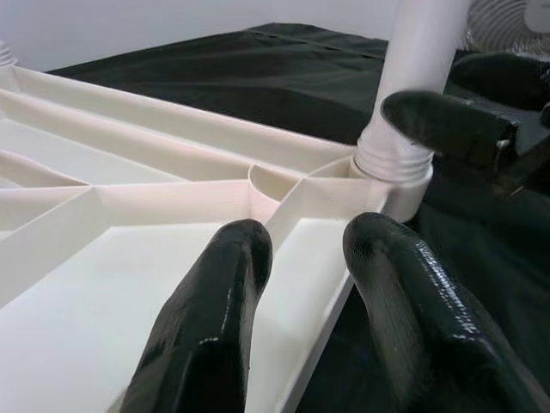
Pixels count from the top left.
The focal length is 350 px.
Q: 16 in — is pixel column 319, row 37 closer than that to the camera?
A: No
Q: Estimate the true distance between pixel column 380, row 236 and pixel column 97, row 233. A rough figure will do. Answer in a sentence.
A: From pixel column 380, row 236 to pixel column 97, row 233 it is 7 in.
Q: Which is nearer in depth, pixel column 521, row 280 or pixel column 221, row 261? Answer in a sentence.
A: Weighing pixel column 521, row 280 against pixel column 221, row 261 for camera distance, the nearer is pixel column 221, row 261.
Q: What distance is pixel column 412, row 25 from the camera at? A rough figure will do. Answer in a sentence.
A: Measured from the camera, pixel column 412, row 25 is 7 in away.
